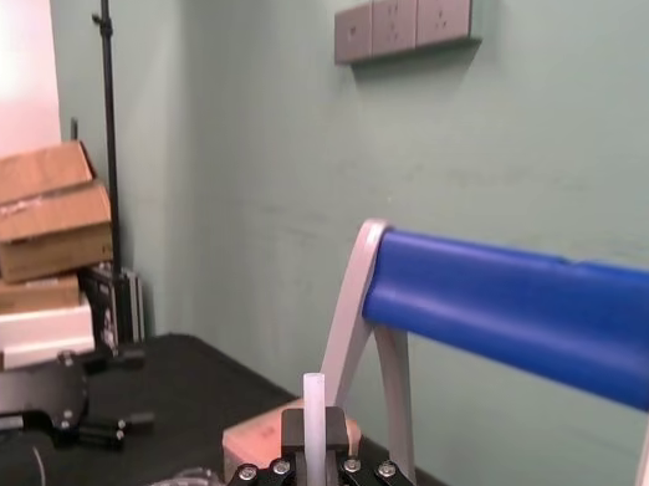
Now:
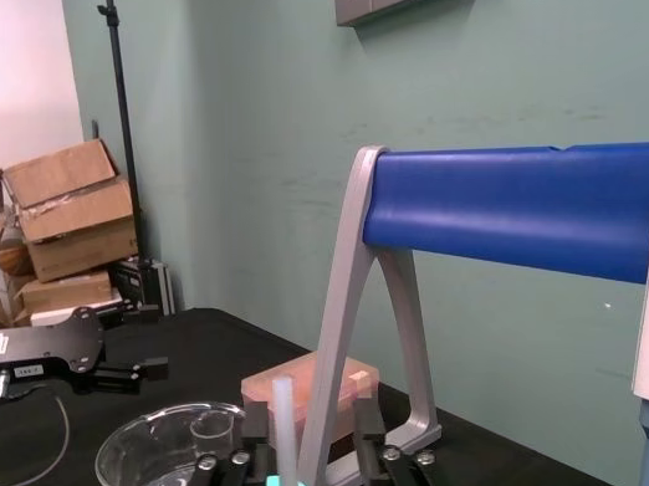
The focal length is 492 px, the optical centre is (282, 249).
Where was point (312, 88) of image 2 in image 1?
[304, 120]
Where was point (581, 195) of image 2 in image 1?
[586, 313]
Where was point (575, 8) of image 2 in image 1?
[568, 82]
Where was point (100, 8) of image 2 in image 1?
[94, 17]
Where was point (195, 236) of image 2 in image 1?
[171, 250]
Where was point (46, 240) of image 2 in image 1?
[15, 241]
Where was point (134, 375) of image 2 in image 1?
[119, 434]
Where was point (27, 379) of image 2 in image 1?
[6, 432]
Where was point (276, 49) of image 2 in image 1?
[270, 76]
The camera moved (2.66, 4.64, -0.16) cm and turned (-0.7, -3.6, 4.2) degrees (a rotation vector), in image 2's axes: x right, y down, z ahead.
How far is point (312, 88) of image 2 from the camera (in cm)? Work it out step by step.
In image 1: (304, 120)
Lens distortion: small
Corrected for the turn = (304, 120) rotated by (0.7, 3.6, -4.2) degrees = (325, 111)
Shift in y = 111 − 88 = 23 px
Pixels from centre = 111 − 249 = -138 px
Depth = (focal length × move down − pixels from centre × move ahead) ÷ shift = (492 × 4.64 − (-138) × (-0.16)) ÷ 23 = (2282.88 − 22.08) ÷ 23 = 2260.8 ÷ 23 = 98.3 cm
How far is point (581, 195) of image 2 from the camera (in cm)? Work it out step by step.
In image 1: (586, 313)
Lens distortion: small
Corrected for the turn = (586, 313) rotated by (0.7, 3.6, -4.2) degrees = (634, 285)
Shift in y = 285 − 195 = 90 px
Pixels from centre = 285 − 249 = 36 px
Depth = (focal length × move down − pixels from centre × move ahead) ÷ shift = (492 × 4.64 − 36 × (-0.16)) ÷ 90 = (2282.88 − (-5.76)) ÷ 90 = 2288.64 ÷ 90 = 25.4 cm
